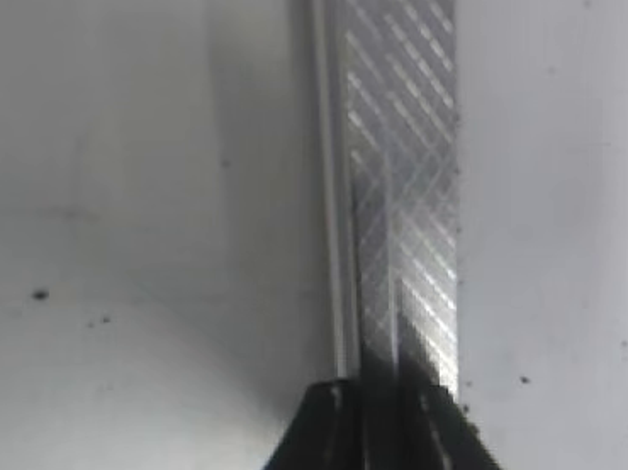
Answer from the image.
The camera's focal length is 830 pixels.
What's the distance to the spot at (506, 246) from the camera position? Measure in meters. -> 0.12 meters.
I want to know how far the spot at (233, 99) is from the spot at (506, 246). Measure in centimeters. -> 4 centimeters.
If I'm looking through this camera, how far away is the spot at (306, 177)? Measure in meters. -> 0.11 meters.
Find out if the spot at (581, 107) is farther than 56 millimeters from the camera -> Yes.
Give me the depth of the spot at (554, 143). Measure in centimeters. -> 12 centimeters.
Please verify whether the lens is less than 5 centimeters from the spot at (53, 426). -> No.
